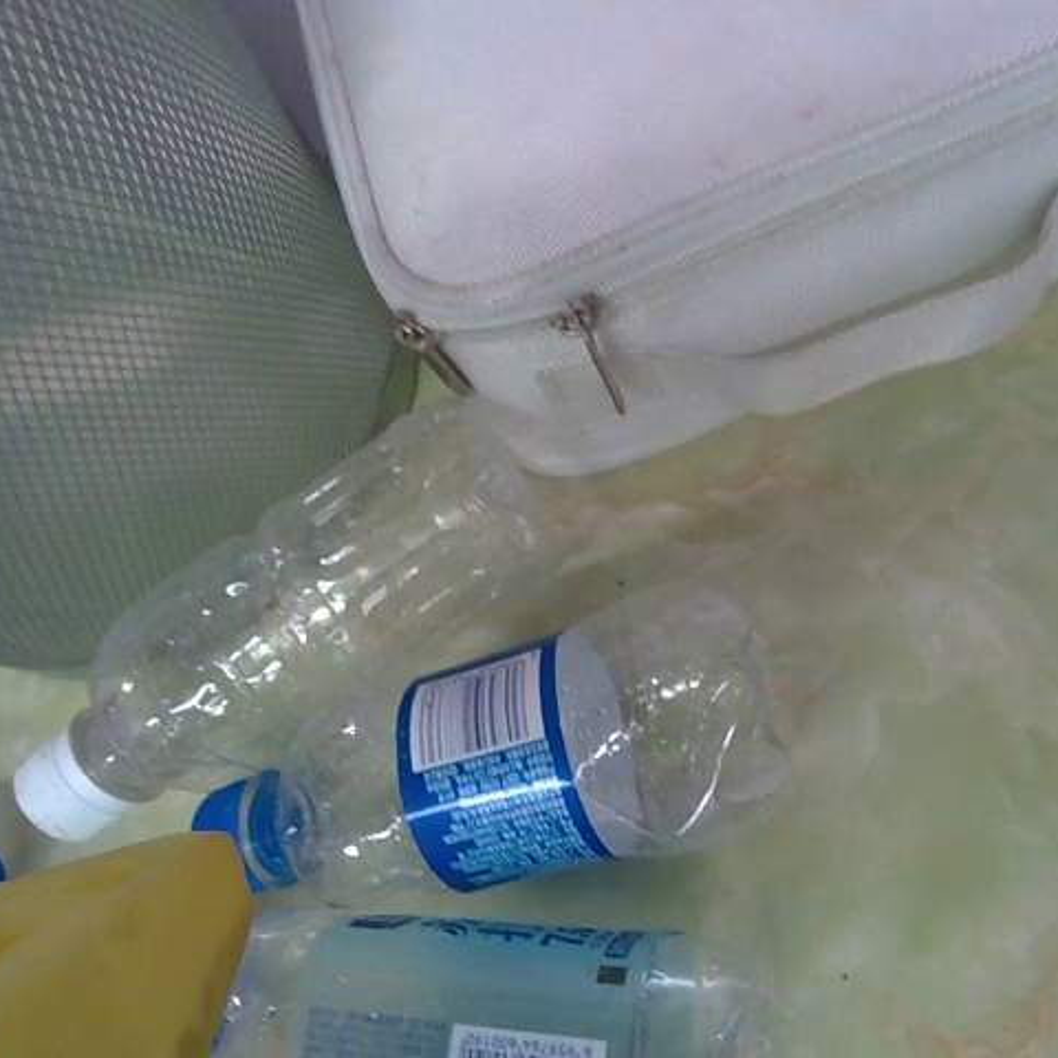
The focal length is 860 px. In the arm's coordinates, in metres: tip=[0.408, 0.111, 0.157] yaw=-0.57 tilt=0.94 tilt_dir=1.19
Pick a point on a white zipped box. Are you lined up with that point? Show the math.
White zipped box: pixel (761, 199)
Where the gripper would land if lowered vertically: (812, 926)
Offset right in the picture ≈ 0.013 m, ignoring height (the point only appears left of the landing spot because of the viewpoint)
Offset up in the picture ≈ 0.150 m
Picture right, in the arm's axes = (cos(yaw), sin(yaw)) = (cos(-0.57), sin(-0.57)) = (0.842, -0.540)
Picture up, in the arm's axes = (-sin(yaw), cos(yaw)) = (0.540, 0.842)
Move = offset right × picture right + offset up × picture up = 0.013 × (0.842, -0.540) + 0.150 × (0.540, 0.842) = (0.092, 0.119) m
Goal = tip + move = (0.408, 0.111) + (0.092, 0.119) = (0.500, 0.230) m
Length of the move = √(0.092² + 0.119²) = 0.150 m
Lined up (within 0.02 m)? 0.150 ≥ 0.02, so no
